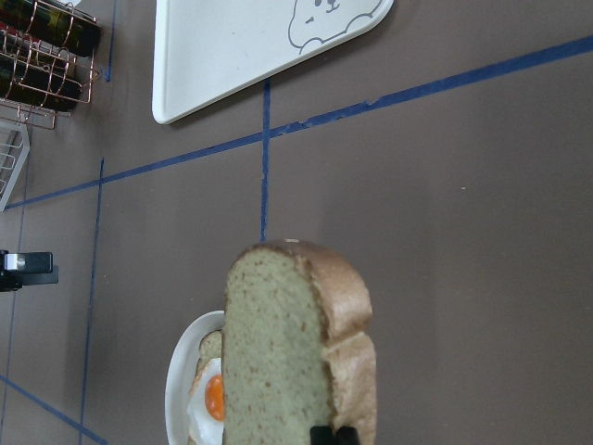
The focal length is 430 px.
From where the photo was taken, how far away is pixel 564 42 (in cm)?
27.7

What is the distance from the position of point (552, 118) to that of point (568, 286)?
0.11 metres

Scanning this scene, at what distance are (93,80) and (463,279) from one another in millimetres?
763

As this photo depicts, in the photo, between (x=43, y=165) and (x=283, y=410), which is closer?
(x=283, y=410)

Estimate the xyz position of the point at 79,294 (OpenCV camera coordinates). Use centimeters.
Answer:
(-37.7, 12.6, 73.9)

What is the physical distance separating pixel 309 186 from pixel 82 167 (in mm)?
555

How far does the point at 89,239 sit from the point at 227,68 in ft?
1.35

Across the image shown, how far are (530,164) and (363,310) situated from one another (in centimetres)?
19.5

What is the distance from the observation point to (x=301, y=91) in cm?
43.0

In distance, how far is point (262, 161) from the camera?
0.46 meters

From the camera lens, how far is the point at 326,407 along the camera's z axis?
5.49 inches

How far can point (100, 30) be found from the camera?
2.616ft

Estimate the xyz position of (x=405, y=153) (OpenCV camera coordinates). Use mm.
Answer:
(87, -55, 345)

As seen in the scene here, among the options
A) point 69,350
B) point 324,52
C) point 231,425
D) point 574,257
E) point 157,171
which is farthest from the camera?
point 69,350

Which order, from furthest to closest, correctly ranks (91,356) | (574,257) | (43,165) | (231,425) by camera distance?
(43,165)
(91,356)
(574,257)
(231,425)

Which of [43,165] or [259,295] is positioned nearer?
[259,295]

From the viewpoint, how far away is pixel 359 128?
379 millimetres

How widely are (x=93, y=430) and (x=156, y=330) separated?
0.768ft

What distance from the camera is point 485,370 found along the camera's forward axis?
0.947 ft

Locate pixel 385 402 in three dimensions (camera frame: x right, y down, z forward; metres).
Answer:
(0.069, 0.142, 0.335)

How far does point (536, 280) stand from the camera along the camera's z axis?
27.4 cm

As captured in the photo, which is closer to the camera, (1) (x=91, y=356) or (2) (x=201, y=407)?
(2) (x=201, y=407)

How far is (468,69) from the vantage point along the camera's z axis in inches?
12.50
